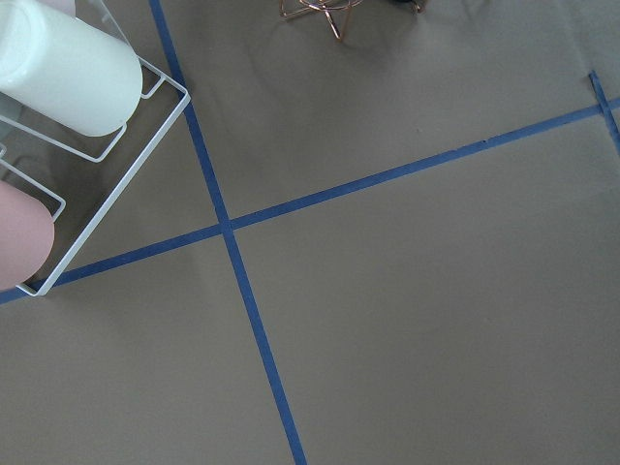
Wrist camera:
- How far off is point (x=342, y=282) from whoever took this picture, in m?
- Depth: 0.422 metres.
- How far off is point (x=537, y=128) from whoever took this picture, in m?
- I'd say 0.452 metres.
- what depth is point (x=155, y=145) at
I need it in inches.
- Around 16.6 inches.
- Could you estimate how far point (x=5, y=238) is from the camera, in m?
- It's 0.303 metres away.
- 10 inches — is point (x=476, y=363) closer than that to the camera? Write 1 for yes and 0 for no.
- 0
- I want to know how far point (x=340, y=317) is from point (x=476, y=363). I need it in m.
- About 0.135 metres, straight-line.
